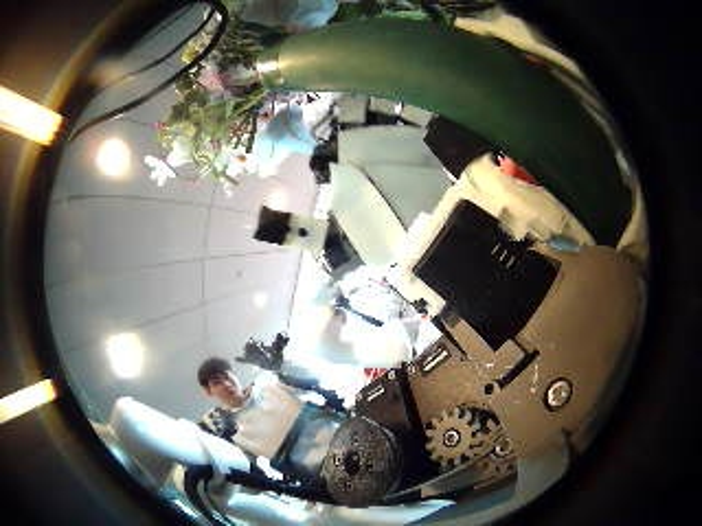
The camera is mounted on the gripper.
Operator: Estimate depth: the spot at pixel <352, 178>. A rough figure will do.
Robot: Estimated at 11 cm.
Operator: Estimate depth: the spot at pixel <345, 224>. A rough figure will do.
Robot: Estimated at 11 cm.
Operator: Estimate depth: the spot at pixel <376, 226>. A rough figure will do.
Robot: Estimated at 11 cm.
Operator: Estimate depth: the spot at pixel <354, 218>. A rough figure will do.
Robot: Estimated at 11 cm.
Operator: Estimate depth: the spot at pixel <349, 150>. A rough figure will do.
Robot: Estimated at 10 cm.
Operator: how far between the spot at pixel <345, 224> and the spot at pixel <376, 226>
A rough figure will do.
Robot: It comes to 2 cm.
